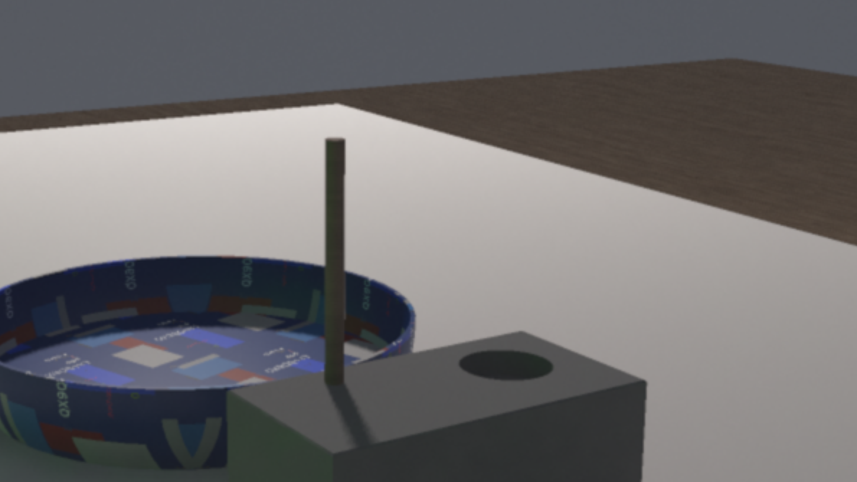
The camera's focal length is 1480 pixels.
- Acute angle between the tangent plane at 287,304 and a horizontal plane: 72 degrees
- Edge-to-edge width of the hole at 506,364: 0.9 inches
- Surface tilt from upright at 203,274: 5 degrees
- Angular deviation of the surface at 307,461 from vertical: 0 degrees
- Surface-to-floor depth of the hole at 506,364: 0.3 inches
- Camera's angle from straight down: 76 degrees
